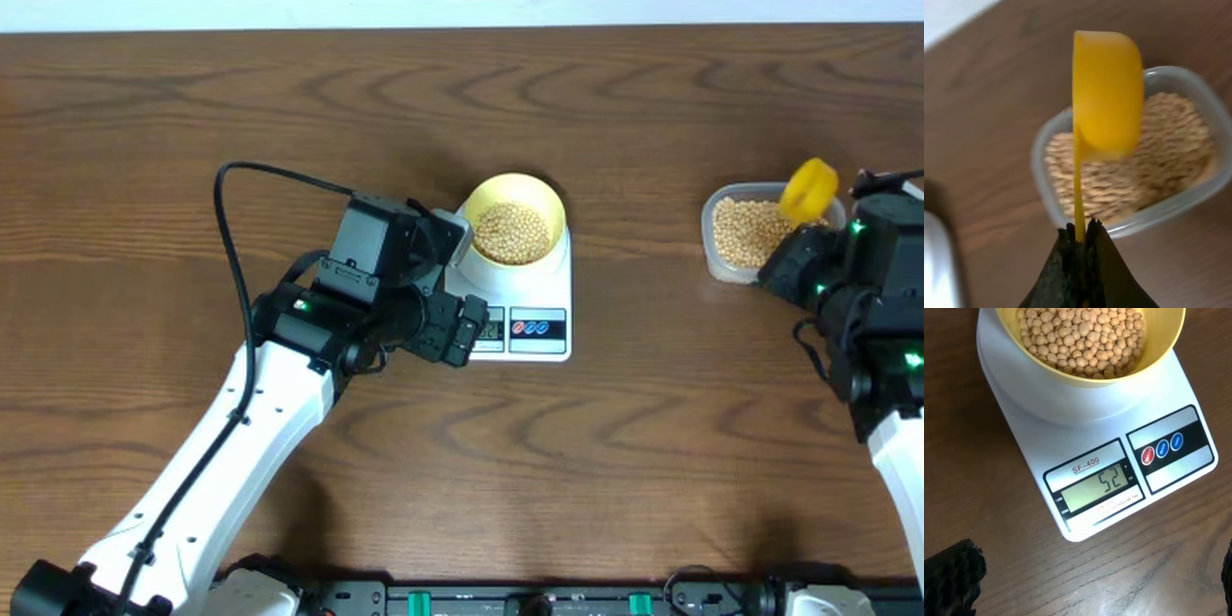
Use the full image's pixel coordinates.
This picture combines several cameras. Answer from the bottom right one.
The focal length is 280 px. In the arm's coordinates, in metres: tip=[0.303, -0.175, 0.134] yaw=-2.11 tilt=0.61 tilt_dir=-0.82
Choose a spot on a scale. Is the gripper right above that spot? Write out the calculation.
Scale: at (1113, 471)
Spot straight below the gripper: (1073, 525)
Offset right in the image ≈ 0.031 m
Offset up in the image ≈ 0.044 m
Image right, in the arm's axes = (cos(yaw), sin(yaw)) = (cos(-2.11), sin(-2.11)) = (-0.513, -0.858)
Image up, in the arm's axes = (-sin(yaw), cos(yaw)) = (0.858, -0.513)
Move = offset right × image right + offset up × image up = 0.031 × (-0.513, -0.858) + 0.044 × (0.858, -0.513) = (0.022, -0.049) m
New position = tip + move = (0.303, -0.175) + (0.022, -0.049) = (0.325, -0.224) m
Length of the move = √(0.022² + (-0.049)²) = 0.054 m
Lined up (within 0.02 m)? 0.054 ≥ 0.02, so no
